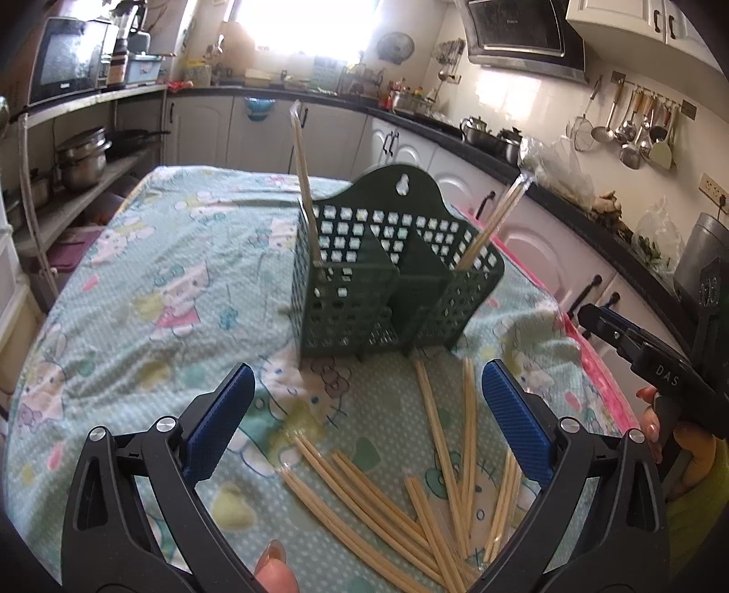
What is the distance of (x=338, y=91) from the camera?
5.618ft

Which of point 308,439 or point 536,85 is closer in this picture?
point 308,439

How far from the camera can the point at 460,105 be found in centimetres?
149.9

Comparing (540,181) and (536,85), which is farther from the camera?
(536,85)

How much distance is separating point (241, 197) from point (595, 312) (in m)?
0.52

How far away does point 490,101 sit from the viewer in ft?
4.13

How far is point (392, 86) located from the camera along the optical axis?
1625 mm

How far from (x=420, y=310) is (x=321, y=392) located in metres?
0.11

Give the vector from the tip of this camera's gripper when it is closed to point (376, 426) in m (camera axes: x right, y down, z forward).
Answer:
(0.010, 0.073, 0.076)

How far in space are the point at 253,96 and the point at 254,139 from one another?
0.27 metres

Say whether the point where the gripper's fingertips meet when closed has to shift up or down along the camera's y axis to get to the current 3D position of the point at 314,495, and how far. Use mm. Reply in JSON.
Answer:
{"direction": "down", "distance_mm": 103}

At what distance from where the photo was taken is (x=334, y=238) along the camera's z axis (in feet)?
0.80

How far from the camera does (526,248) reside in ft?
2.04

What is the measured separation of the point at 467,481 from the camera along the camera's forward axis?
179mm

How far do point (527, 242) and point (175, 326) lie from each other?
2.395ft

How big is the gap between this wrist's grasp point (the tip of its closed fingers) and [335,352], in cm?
12.1

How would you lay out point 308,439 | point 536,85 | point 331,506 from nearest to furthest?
point 331,506 < point 308,439 < point 536,85

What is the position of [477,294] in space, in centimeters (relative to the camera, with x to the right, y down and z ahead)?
(10.7, 0.3, 25.0)

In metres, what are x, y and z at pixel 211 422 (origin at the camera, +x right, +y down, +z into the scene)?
(-0.047, 0.041, 0.071)

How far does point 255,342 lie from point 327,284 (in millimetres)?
103

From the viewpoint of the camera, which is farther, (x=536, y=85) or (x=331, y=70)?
(x=331, y=70)

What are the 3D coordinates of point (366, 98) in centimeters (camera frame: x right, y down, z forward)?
(2.0, -138.1, 167.6)

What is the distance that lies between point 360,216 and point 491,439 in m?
0.24

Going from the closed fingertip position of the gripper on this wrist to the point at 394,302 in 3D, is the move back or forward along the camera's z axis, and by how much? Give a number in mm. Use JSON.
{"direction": "forward", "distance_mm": 100}

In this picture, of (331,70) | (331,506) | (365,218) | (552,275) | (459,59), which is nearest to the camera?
(331,506)

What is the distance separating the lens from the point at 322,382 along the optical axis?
0.23 metres

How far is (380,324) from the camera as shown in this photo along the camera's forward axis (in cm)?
23.9
